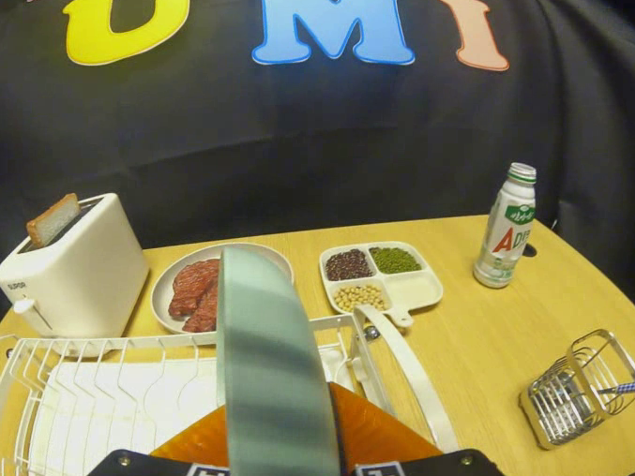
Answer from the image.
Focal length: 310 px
am i right that the table near x=499, y=349 is further from camera than the toaster near x=76, y=279
Answer:
Yes
If I'm looking through this camera, how far away is the dish rack near x=68, y=387? Round it.
Answer:
22 centimetres
Looking at this photo, is the bottle near x=506, y=229 farther from the camera than pixel x=117, y=87?
Answer:
No
